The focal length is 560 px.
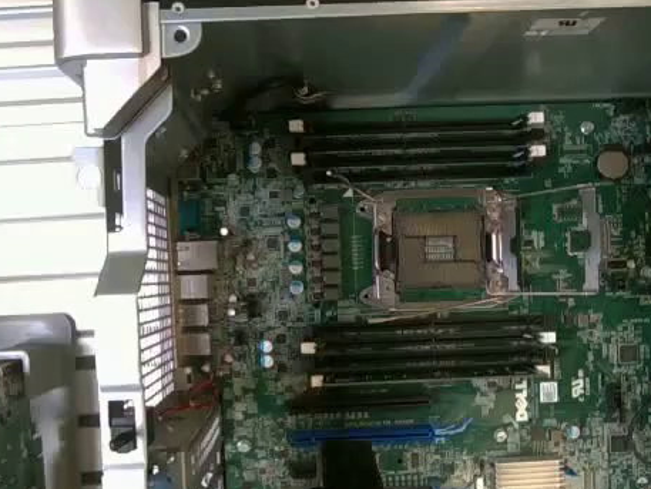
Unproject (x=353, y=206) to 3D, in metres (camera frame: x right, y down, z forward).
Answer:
(0.018, -0.024, 0.360)

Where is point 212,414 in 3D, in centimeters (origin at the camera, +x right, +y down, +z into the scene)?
(-6.5, 9.8, 31.6)

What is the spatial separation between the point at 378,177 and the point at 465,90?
0.07m

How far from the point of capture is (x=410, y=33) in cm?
24.9

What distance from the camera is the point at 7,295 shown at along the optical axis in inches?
14.54

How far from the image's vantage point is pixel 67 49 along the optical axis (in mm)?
210

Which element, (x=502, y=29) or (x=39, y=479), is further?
(x=39, y=479)

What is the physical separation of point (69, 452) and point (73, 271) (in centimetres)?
12.3

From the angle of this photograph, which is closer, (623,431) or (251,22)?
(251,22)

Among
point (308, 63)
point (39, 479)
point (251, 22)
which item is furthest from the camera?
point (39, 479)

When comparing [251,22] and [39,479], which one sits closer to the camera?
[251,22]

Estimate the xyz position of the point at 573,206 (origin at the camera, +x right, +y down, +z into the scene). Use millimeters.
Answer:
(158, -24, 365)

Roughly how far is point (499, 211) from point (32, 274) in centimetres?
31.1

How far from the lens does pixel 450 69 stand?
0.31 metres

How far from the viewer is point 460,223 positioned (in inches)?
14.17

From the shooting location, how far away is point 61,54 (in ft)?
0.69

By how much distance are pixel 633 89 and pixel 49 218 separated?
38.3 cm

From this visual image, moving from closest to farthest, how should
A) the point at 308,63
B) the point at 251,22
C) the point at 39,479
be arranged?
the point at 251,22
the point at 308,63
the point at 39,479

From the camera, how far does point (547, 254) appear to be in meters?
0.36

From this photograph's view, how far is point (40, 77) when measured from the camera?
1.231 feet

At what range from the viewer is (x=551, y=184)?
366 mm

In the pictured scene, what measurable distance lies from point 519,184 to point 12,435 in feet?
1.12

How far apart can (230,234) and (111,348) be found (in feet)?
0.53
